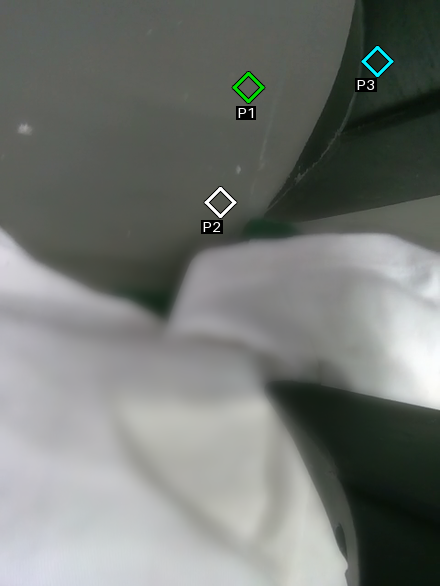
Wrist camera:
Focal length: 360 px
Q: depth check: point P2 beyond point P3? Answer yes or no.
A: Yes
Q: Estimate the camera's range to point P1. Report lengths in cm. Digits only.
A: 18.6
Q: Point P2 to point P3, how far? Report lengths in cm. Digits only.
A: 14.3
